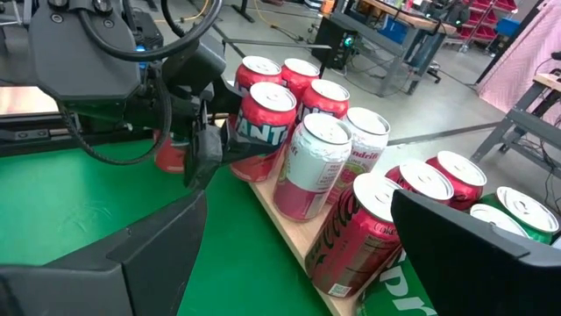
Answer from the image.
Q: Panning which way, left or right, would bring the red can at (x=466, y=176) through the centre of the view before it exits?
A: Right
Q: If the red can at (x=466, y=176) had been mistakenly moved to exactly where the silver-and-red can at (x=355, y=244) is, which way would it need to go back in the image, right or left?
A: Right
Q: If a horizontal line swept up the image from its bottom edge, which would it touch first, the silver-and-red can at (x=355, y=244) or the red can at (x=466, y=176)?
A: The silver-and-red can
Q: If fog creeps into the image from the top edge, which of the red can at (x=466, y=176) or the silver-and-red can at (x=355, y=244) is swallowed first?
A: The red can
